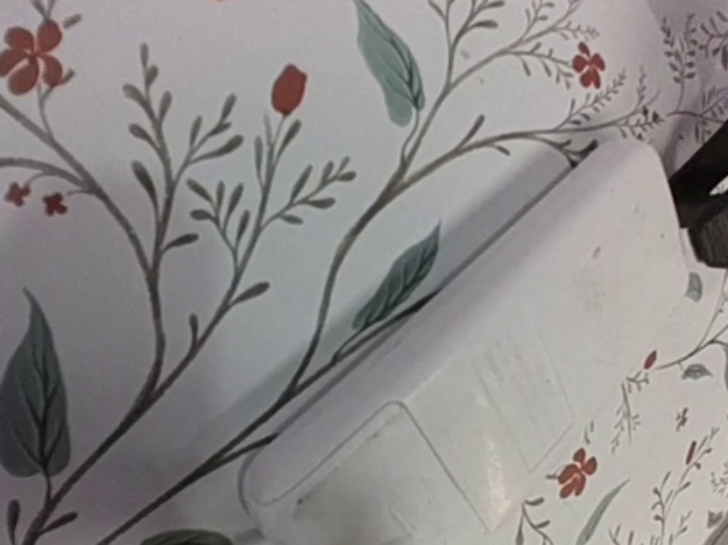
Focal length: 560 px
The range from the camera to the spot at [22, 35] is 7.5 cm.
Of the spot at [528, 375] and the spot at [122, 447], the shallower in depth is the spot at [122, 447].
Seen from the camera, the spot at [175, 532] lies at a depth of 9.7 cm.
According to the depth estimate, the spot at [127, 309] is 9.0 cm from the camera.
